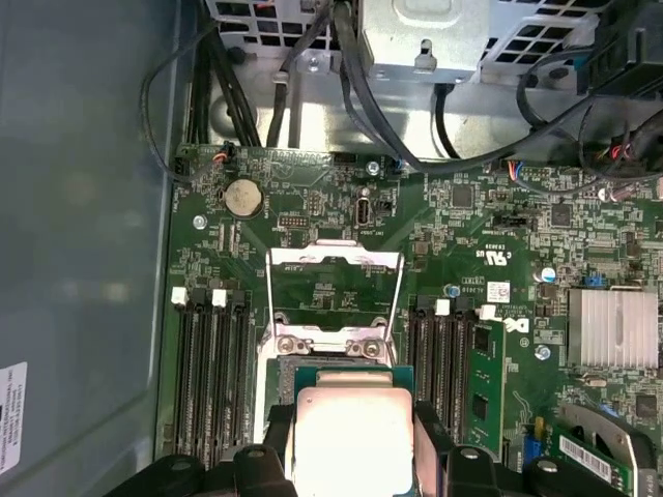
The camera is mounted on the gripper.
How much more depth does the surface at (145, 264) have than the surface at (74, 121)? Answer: The surface at (145, 264) is farther by 6.7 centimeters.
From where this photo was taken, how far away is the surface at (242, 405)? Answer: Close to 22.0 centimeters.
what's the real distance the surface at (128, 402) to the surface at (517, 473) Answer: Looks like 16.7 centimeters.
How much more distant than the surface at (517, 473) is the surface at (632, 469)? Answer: I'd say 5.3 centimeters.
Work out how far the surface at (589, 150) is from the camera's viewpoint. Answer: 24.2 centimeters.
